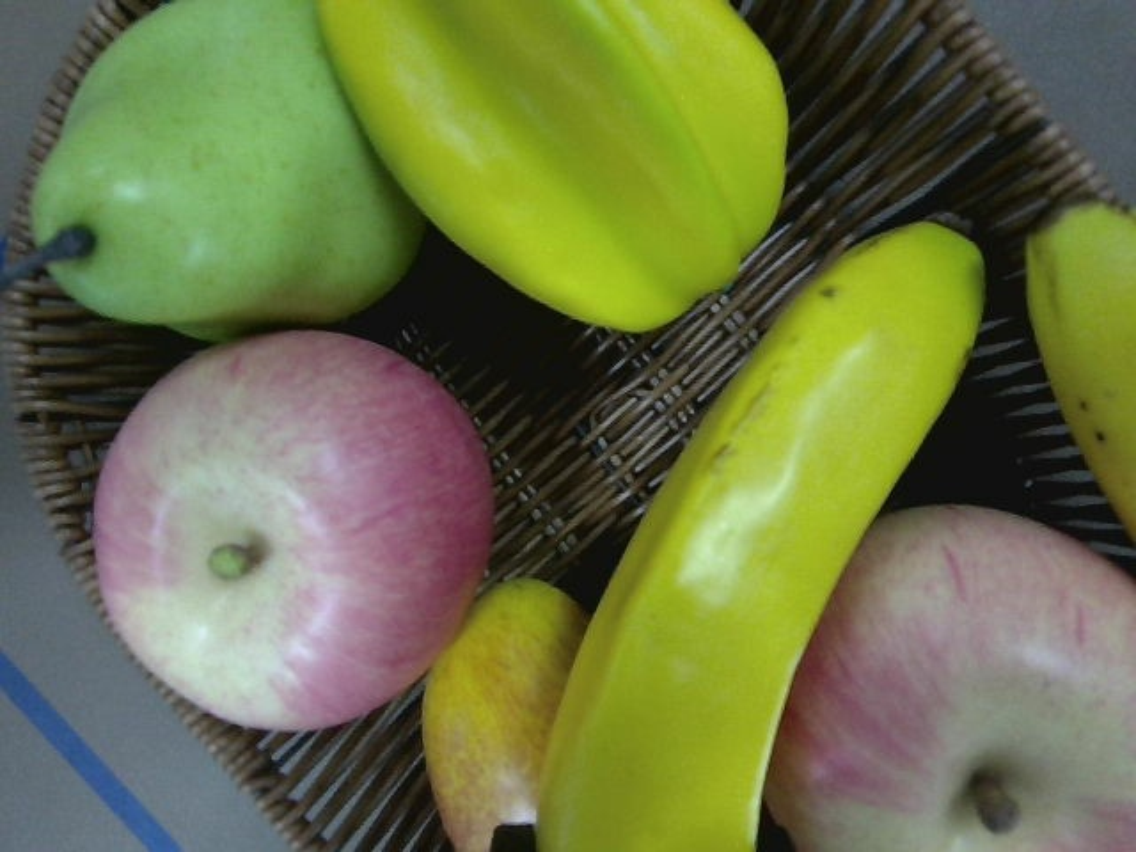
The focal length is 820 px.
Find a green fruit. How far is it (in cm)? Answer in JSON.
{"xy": [219, 167], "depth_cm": 13.8}
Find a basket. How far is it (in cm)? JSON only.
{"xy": [916, 125], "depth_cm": 17.0}
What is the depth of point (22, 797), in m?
0.274
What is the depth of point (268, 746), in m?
0.204
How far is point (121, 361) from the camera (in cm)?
20.9
